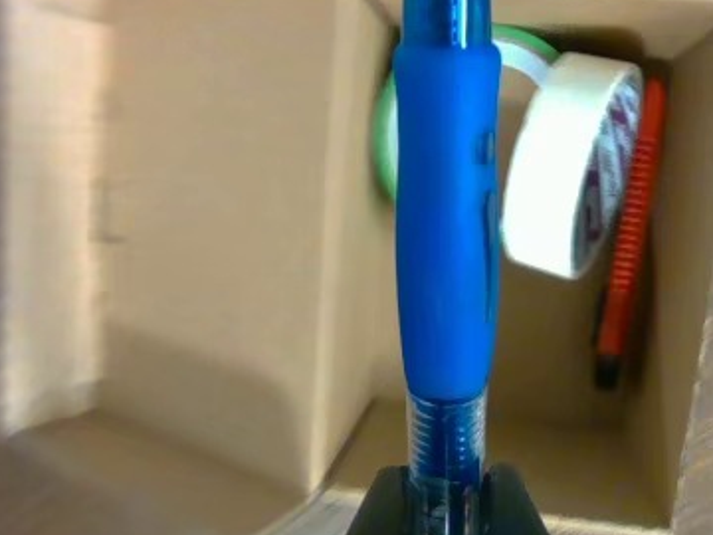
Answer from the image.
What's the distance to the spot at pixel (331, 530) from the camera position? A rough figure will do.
35 cm

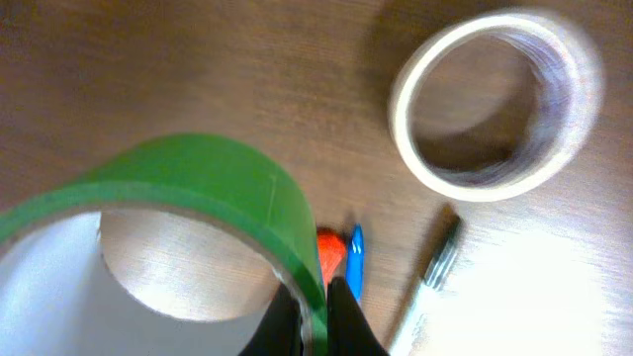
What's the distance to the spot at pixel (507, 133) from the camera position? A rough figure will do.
18 cm

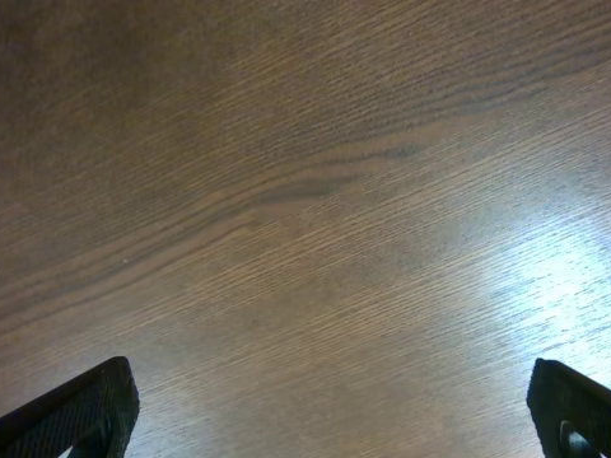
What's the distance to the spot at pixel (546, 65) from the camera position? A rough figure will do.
21 cm

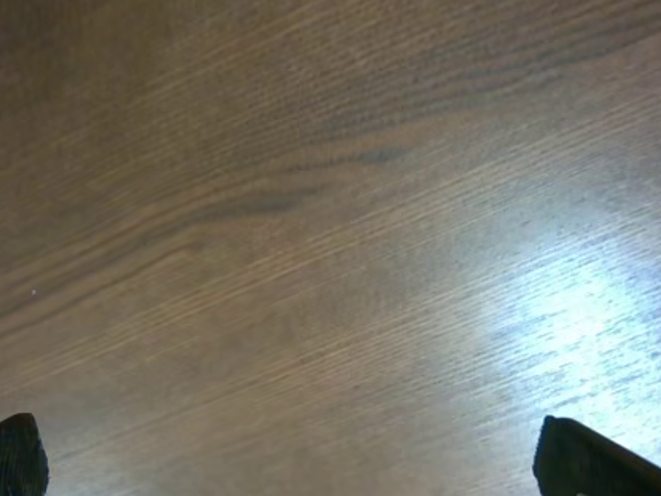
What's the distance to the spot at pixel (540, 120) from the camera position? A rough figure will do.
23 cm

